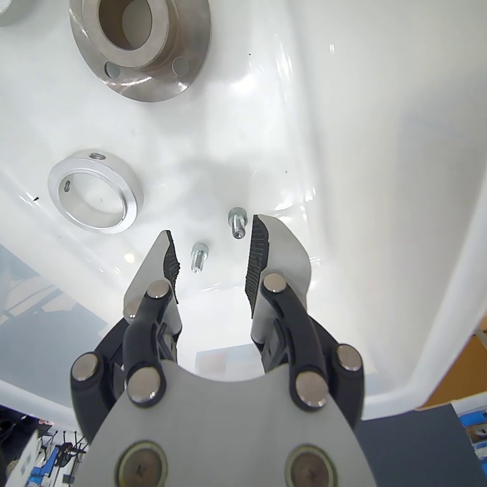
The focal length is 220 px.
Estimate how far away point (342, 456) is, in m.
0.04
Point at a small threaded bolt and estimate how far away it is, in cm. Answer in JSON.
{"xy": [238, 217], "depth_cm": 14.3}
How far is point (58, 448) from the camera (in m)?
3.86
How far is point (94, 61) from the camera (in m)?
0.09
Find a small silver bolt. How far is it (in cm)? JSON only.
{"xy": [199, 254], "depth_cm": 16.0}
